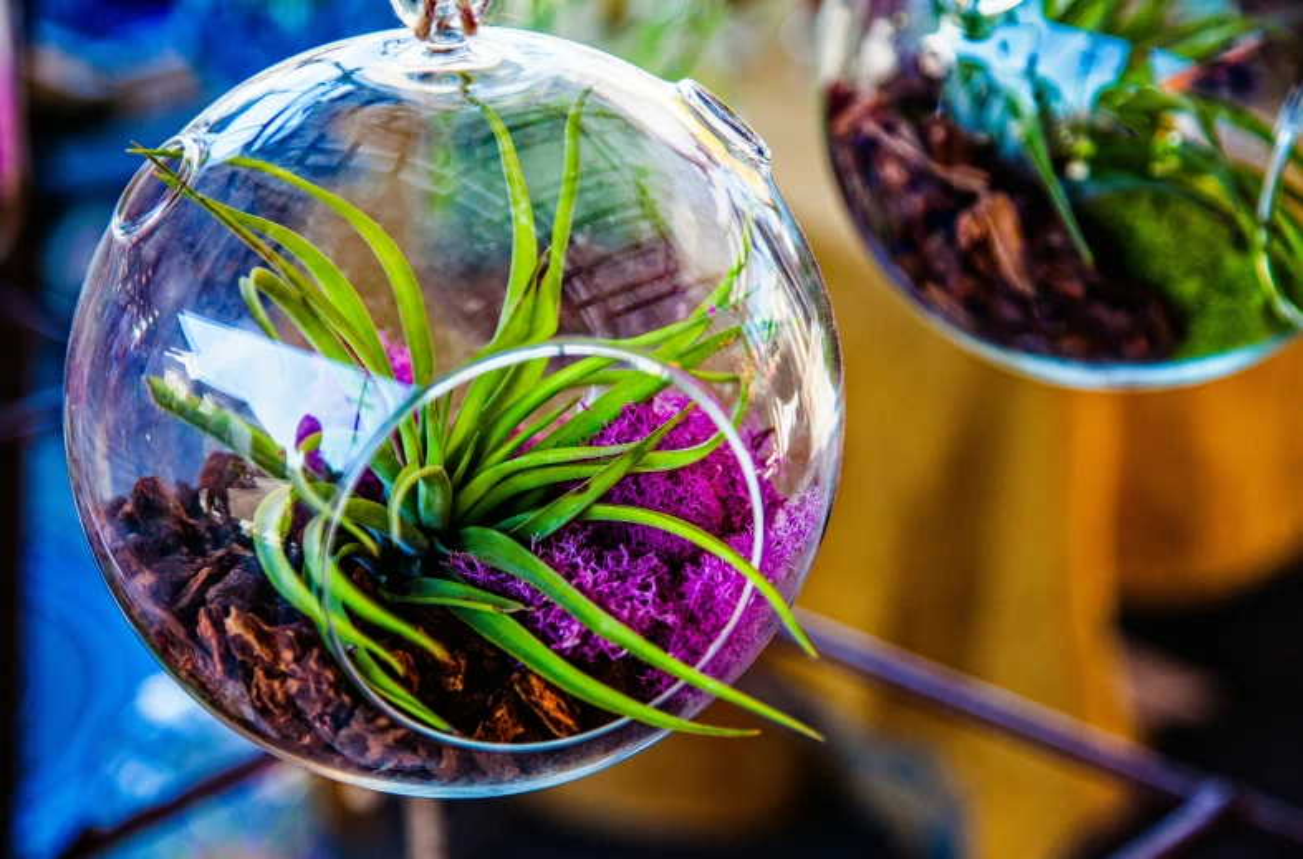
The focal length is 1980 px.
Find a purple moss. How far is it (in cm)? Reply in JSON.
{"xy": [656, 556], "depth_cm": 25.0}
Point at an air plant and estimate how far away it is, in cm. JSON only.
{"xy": [466, 451], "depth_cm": 25.2}
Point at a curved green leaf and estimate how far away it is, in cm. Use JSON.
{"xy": [601, 621], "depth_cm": 24.4}
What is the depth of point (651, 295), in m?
0.258
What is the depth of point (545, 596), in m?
0.248
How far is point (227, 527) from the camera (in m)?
0.251
